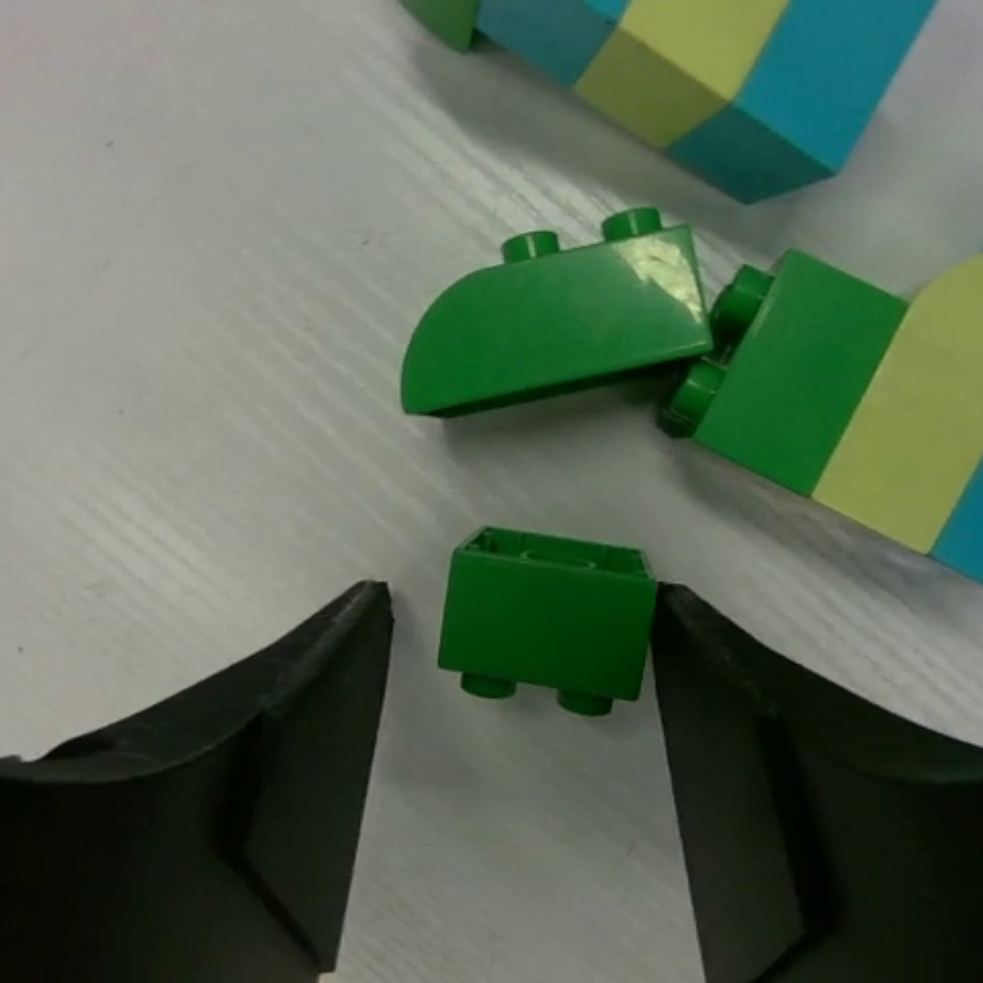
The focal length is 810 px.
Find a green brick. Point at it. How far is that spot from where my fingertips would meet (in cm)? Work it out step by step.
Where the fingertips would meet: at (517, 601), depth ≈ 14.9 cm
Green brick: at (549, 613), depth ≈ 12.1 cm
Ahead = object depth − fingertip depth = 12.1 − 14.9 = -2.8 cm
Right of the fingertips ≈ 0.5 cm
Down from the fingertips ≈ -0.2 cm
Distance = √(ahead² + right² + down²) = √((-2.8)² + 0.5² + (-0.2)²) = 2.9 cm
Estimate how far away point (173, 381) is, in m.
0.155
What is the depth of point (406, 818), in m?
0.157
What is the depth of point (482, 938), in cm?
15.7
